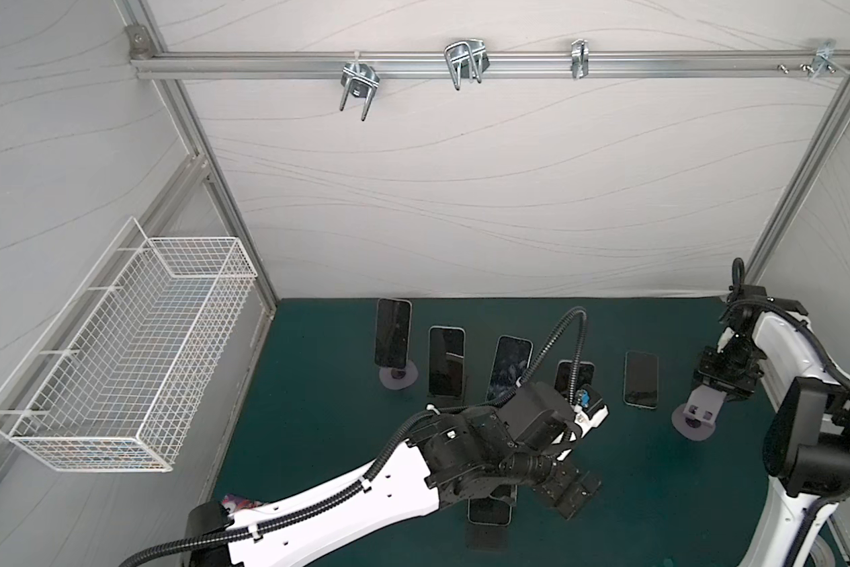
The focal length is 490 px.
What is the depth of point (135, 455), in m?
0.571
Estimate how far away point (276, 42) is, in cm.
81.8
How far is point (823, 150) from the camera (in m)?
0.947
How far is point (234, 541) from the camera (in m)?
0.409
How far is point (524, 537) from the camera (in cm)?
86.9
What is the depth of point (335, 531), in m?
0.428
